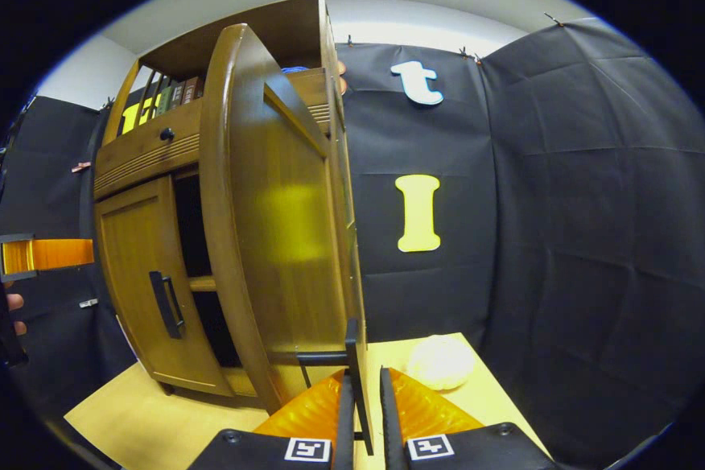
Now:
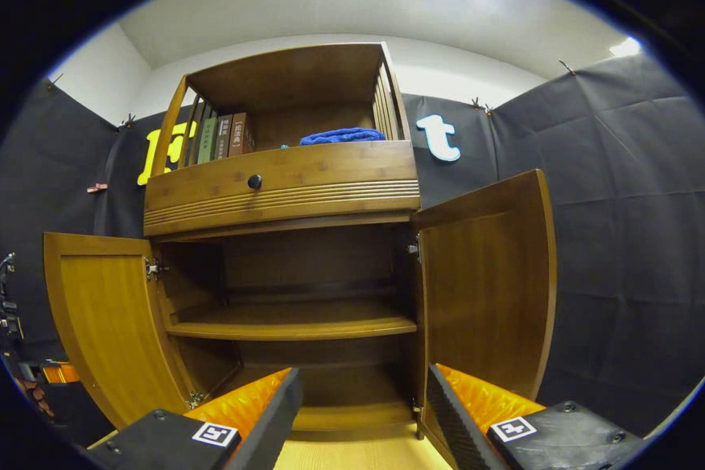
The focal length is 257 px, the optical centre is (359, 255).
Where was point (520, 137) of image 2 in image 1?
[511, 82]
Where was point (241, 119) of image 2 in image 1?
[192, 83]
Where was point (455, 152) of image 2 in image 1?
[437, 96]
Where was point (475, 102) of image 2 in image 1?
[462, 51]
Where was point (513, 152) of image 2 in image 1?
[505, 97]
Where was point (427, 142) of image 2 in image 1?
[403, 87]
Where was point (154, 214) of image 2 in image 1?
[100, 179]
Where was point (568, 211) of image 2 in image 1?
[566, 160]
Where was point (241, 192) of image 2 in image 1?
[158, 146]
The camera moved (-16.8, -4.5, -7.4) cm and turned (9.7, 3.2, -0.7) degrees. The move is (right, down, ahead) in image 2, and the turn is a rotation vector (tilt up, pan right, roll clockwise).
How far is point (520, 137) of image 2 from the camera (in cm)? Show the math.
In image 1: (511, 82)
Lens distortion: too large to triangulate
Depth ~ 95.2 cm
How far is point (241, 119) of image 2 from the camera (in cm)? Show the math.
In image 1: (192, 83)
Lens distortion: too large to triangulate
Depth ~ 62.6 cm
